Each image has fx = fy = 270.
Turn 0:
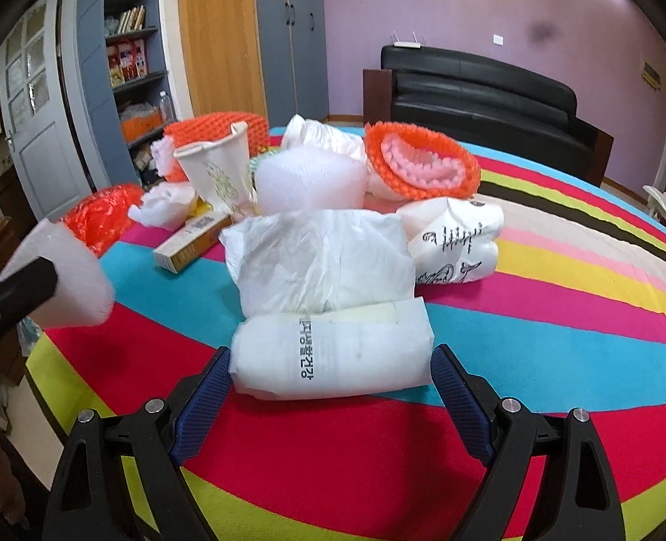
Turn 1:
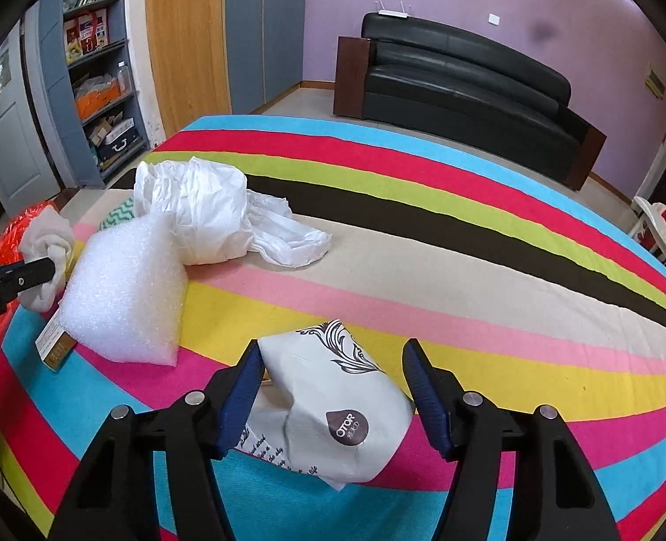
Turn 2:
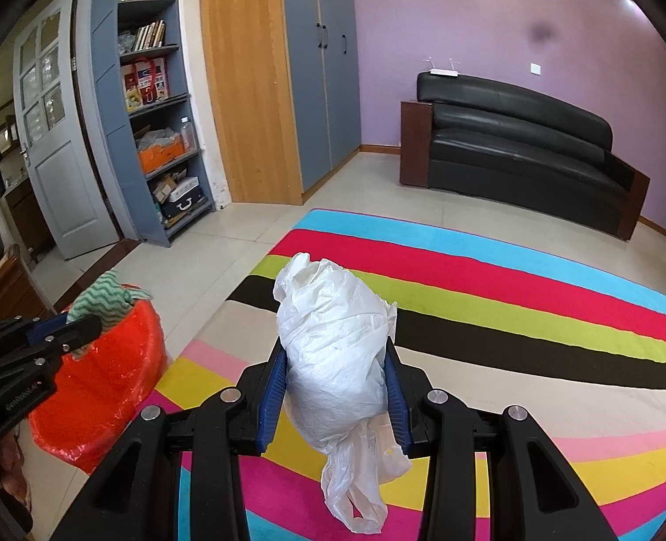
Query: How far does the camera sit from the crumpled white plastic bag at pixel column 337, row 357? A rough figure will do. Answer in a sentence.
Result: It's roughly 10 cm from the lens.
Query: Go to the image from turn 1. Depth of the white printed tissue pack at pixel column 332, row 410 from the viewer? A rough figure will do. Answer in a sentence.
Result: It's about 9 cm away.
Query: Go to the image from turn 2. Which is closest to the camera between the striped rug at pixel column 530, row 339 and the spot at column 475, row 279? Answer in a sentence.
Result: The closer one is the striped rug at pixel column 530, row 339.
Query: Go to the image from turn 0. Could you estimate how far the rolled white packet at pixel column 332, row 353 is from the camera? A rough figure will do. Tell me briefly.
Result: 11 cm.
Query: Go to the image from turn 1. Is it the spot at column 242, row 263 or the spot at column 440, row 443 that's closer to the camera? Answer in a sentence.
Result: The closer one is the spot at column 440, row 443.
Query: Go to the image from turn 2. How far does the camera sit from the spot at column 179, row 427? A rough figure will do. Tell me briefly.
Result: Looks like 6 cm.
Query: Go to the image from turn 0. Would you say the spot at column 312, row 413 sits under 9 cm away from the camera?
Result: no
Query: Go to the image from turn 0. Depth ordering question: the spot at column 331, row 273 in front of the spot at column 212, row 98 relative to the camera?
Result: yes
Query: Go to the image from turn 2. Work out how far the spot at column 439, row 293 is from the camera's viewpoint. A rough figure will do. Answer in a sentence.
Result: I'd say 27 cm.
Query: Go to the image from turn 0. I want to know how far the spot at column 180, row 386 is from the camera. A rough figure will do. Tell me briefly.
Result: 8 cm or so.
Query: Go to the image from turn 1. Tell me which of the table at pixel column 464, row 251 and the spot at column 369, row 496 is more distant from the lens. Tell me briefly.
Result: The table at pixel column 464, row 251, by depth.
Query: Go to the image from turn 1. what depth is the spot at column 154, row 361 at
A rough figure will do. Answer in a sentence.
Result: The spot at column 154, row 361 sits about 12 cm away.
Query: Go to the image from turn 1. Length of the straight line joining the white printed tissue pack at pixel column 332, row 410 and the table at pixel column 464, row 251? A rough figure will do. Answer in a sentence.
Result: It's about 17 cm.
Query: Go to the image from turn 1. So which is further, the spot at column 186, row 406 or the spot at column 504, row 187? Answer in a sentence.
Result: That would be the spot at column 504, row 187.
